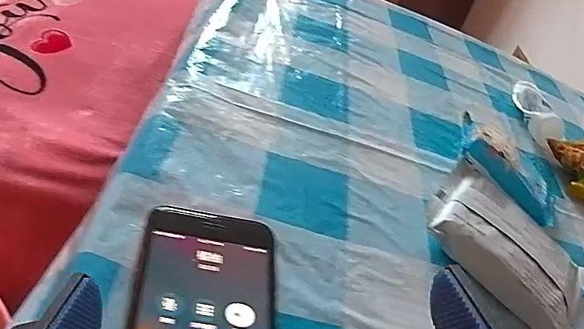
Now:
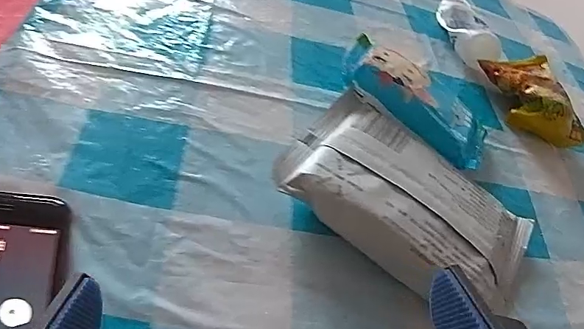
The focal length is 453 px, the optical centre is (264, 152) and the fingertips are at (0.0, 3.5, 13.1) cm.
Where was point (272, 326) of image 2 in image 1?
out of view
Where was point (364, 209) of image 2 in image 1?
[488, 249]
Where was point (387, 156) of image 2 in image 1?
[498, 212]
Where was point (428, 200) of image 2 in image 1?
[526, 246]
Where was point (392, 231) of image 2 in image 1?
[505, 267]
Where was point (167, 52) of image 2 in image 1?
[318, 109]
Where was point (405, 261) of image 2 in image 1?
[513, 290]
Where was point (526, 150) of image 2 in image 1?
[581, 216]
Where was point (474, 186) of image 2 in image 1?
[551, 240]
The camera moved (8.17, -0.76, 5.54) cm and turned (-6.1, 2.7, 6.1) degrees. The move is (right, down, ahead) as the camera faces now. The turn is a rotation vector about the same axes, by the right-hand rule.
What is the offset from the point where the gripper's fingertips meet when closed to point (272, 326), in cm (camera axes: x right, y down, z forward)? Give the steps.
Match in image 1: out of view, so can't triangulate
Depth by eye ~ 17.7 cm
Right of the camera ~ 0.3 cm
Down from the camera ~ 7.1 cm
From the fingertips = (right, down, depth) - fingertips = (0.3, 7.1, 17.7) - (0.0, 3.5, 13.1) = (0.3, 3.6, 4.6) cm
Would the fingertips close on that exact spot? no
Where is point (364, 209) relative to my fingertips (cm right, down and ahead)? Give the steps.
Match in image 1: (488, 249)
Lens distortion: too large to triangulate
Depth by eye ~ 19.8 cm
Right of the camera = (x - centre x) * depth / focal length = (364 - 264) * 19.8 / 453 = 4.4 cm
Down from the camera = (y - centre y) * depth / focal length = (209 - 152) * 19.8 / 453 = 2.5 cm
From the fingertips = (right, down, depth) - fingertips = (4.4, 2.5, 19.8) - (0.0, 3.5, 13.1) = (4.4, -1.0, 6.7) cm
Would the fingertips close on that exact spot? no
